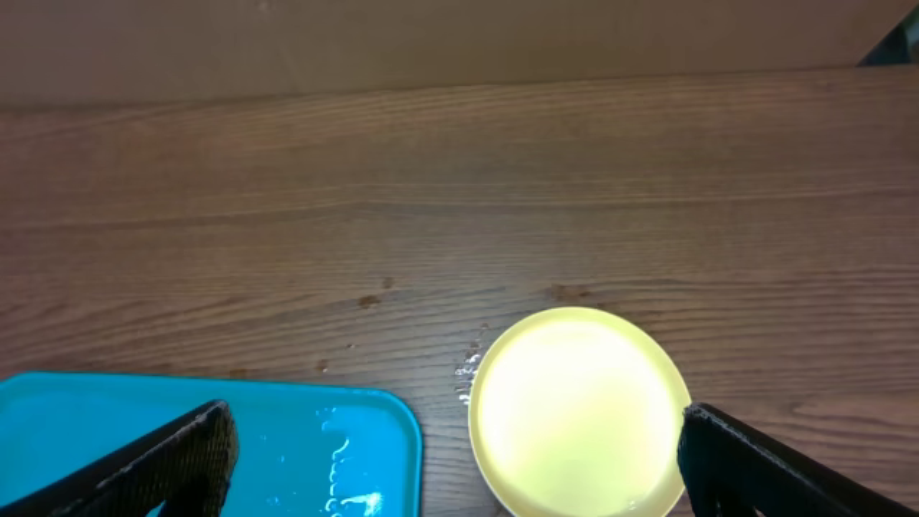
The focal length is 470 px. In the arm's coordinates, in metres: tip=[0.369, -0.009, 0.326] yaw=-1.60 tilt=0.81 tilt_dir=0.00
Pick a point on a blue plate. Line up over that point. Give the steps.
Blue plate: at (330, 438)
Spot straight below the gripper: (468, 440)
Offset right in the picture ≈ -0.122 m
Offset up in the picture ≈ 0.000 m
Picture right, in the arm's axes = (cos(yaw), sin(yaw)) = (cos(-1.60), sin(-1.60)) = (-0.029, -1.000)
Picture up, in the arm's axes = (-sin(yaw), cos(yaw)) = (1.000, -0.029)
Move = offset right * picture right + offset up * picture up = -0.122 * (-0.029, -1.000) + 0.000 * (1.000, -0.029) = (0.004, 0.122) m
New position = tip + move = (0.369, -0.009) + (0.004, 0.122) = (0.373, 0.113) m
Length of the move = sqrt(0.004^2 + 0.122^2) = 0.122 m
Lined up before the move (within 0.02 m)? 0.122 >= 0.02, so no
